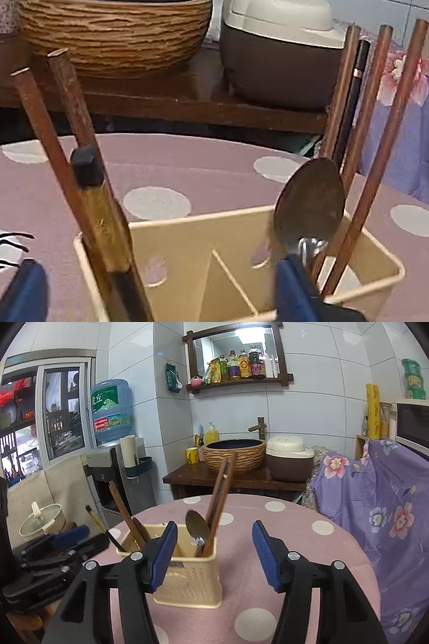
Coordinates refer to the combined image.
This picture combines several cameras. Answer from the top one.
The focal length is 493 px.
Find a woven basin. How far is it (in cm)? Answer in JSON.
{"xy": [117, 19], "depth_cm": 79.2}
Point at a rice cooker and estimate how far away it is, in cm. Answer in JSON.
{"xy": [281, 43], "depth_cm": 75.3}
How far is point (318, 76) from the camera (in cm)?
79.1
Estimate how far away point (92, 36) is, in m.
0.808
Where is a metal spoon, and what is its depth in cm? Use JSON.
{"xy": [309, 203], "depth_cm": 23.6}
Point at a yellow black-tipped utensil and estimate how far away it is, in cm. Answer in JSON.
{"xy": [101, 211], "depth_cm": 13.2}
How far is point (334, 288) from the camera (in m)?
0.241
